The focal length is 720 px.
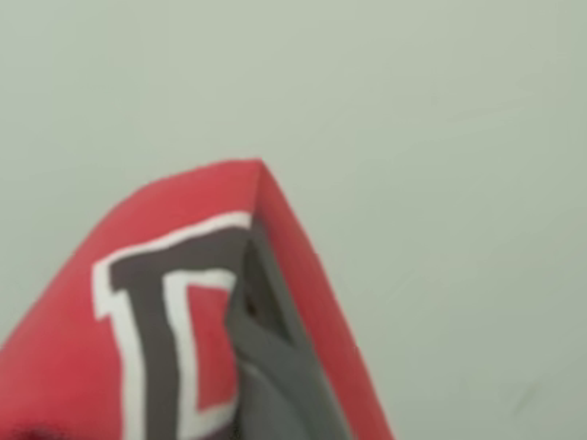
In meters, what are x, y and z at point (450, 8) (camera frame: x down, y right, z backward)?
(-0.131, 0.096, -0.461)

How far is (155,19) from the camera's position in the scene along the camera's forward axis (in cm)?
53.5

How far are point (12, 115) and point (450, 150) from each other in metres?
0.39

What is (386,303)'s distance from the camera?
586 mm

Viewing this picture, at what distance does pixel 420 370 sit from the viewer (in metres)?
0.61

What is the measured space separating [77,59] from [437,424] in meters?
0.43

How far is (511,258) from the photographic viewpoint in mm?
529

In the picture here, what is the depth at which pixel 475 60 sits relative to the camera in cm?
47.1

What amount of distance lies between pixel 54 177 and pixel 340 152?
11.08 inches

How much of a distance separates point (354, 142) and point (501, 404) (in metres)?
0.24

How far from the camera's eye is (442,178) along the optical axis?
0.52 m

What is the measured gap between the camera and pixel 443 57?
1.567 feet

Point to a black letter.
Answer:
[159,337]

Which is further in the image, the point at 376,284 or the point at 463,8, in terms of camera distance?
the point at 376,284

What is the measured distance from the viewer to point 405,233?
0.55 metres

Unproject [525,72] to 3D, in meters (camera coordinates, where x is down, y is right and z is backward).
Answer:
(-0.091, 0.140, -0.465)
